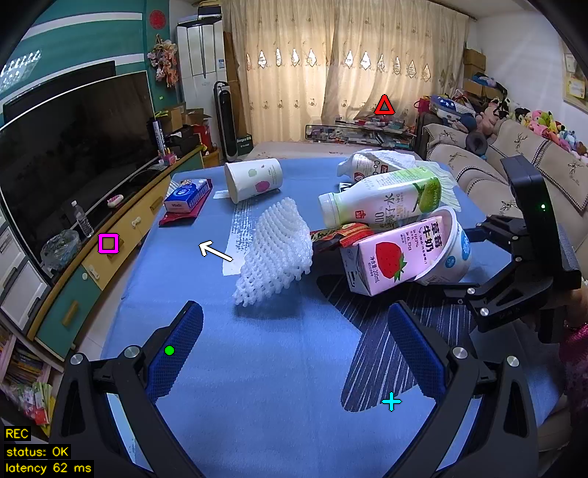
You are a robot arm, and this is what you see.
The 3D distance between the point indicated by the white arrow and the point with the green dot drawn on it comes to 23 centimeters.
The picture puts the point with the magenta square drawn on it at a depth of 104 centimeters.
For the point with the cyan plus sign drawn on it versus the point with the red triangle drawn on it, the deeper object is the point with the red triangle drawn on it.
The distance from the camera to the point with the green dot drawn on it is 7 centimeters.
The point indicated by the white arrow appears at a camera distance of 29 centimeters.
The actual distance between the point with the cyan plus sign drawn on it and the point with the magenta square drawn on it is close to 151 centimeters.
